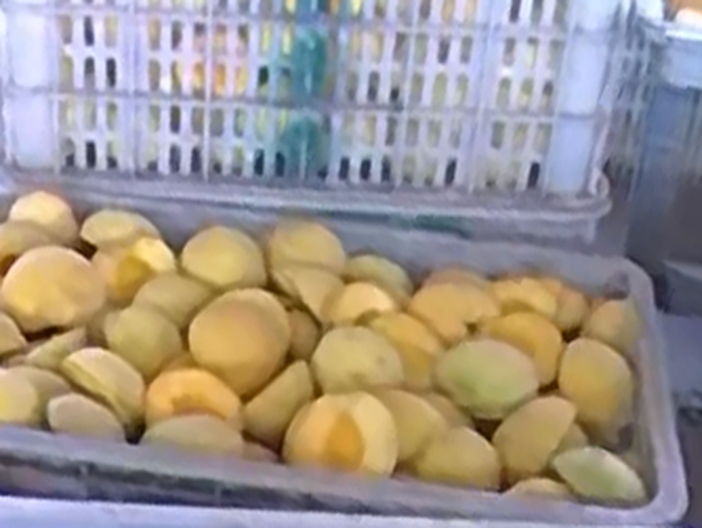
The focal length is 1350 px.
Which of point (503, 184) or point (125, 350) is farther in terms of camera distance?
point (503, 184)

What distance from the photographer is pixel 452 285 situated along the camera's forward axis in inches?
38.94

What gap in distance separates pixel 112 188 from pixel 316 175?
171 mm

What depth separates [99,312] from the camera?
937mm

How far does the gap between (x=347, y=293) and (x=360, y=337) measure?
0.08 metres

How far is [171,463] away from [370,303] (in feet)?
0.78

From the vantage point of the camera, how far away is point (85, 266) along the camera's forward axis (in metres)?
0.97

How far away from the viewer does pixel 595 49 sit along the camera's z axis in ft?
3.54

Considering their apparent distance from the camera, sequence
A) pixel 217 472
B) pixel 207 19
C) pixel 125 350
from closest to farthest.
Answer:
pixel 217 472 < pixel 125 350 < pixel 207 19

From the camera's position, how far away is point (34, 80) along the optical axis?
3.541ft

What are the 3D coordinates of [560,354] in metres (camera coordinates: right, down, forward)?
(0.146, 0.063, 0.958)

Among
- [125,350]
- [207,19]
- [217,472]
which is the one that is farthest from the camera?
[207,19]

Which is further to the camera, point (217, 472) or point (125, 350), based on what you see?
point (125, 350)

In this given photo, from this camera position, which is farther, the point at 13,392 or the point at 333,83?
the point at 333,83

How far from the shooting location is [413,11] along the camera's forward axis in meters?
1.06

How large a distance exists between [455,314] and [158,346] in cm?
20.7

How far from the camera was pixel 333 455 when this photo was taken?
0.83m

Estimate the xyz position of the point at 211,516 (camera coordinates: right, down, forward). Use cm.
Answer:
(-7.5, 13.6, 73.2)

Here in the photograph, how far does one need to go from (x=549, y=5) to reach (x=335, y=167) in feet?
0.72

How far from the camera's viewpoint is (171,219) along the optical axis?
1.09m

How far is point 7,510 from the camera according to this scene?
29.03 inches

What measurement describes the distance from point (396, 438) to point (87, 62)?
0.45 metres

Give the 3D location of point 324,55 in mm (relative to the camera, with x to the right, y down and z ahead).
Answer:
(-21, -170, 1100)
